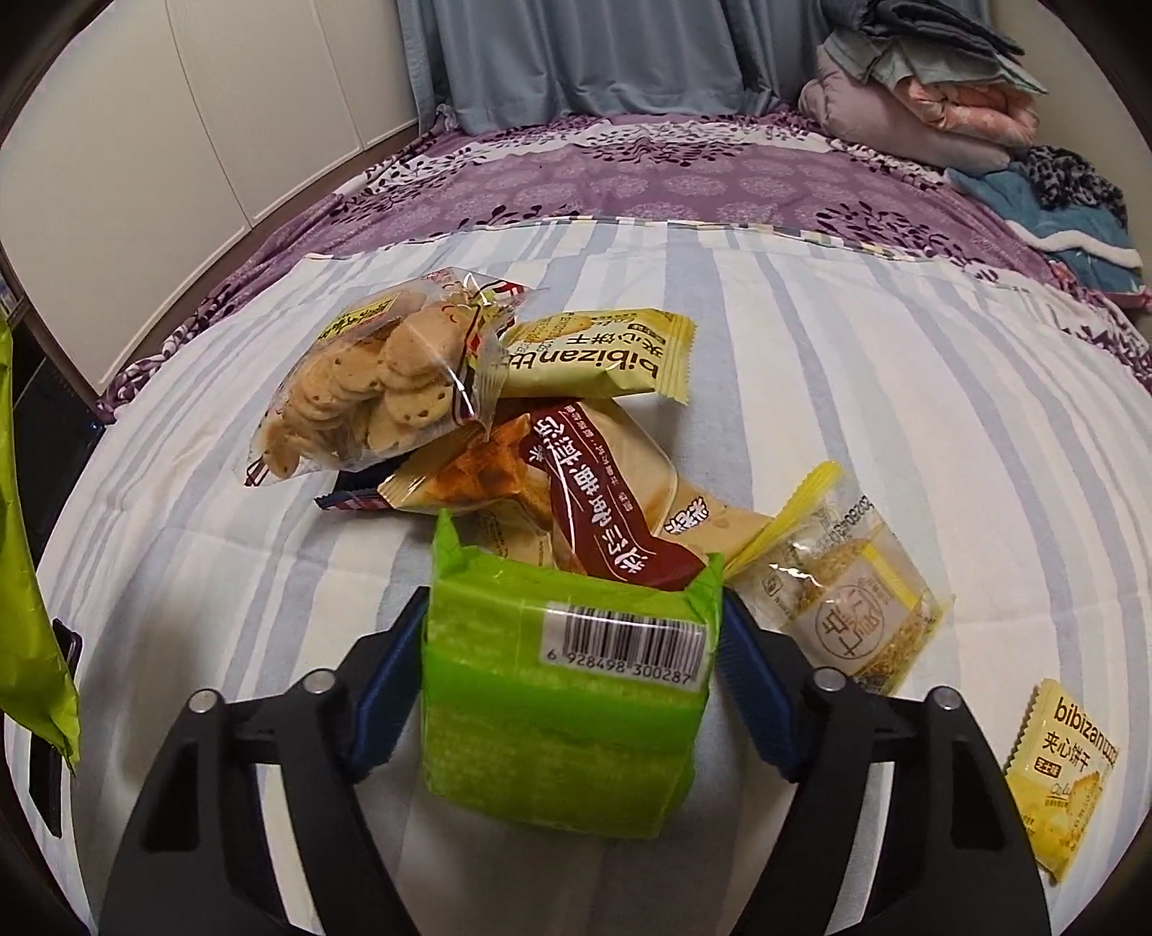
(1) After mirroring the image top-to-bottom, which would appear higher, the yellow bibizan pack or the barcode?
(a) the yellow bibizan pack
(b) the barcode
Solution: b
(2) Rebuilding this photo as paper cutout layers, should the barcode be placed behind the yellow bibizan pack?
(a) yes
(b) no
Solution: b
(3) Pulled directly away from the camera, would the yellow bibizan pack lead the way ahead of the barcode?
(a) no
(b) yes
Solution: b
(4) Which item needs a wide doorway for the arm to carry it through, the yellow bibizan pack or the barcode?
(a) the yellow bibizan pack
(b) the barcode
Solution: a
